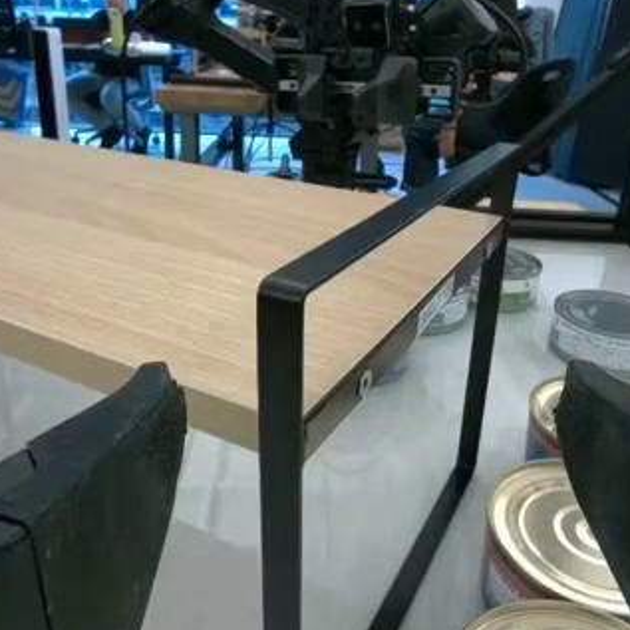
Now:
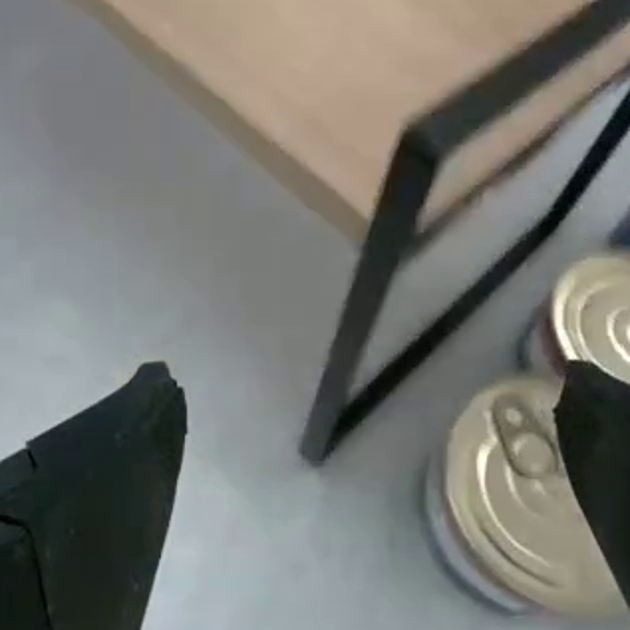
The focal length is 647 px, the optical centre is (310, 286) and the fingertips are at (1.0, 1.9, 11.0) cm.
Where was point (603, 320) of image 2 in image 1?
[549, 526]
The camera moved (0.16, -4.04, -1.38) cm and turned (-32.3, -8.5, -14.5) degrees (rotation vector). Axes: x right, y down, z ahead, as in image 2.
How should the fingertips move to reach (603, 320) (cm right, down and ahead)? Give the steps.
In image 1: (549, 526)
Lens distortion: small
Without the rotation = (549, 526) rotated by (32.3, 8.5, 14.5) degrees = (623, 220)
Disparity in y = 220 - 320 = -100 px
Pixels from centre = 220 - 286 = -66 px
Depth = (focal length * move down - pixels from centre * move ahead) / disparity = (647 * (-4.04) - (-66) * (-1.38)) / (-100) = (-2613.88 - 91.08) / (-100) = -2704.96 / (-100) = 27.0 cm
Right of the camera = (x - centre x) * depth / focal length = (603 - 310) * 27.0 / 647 = 12.2 cm
Down from the camera = (y - centre y) * depth / focal length = (320 - 286) * 27.0 / 647 = 1.4 cm
From the fingertips = (right, down, depth) - fingertips = (12.2, 1.4, 27.0) - (1.0, 1.9, 11.0) = (11.2, -0.5, 16.0) cm
Between the fingers? no
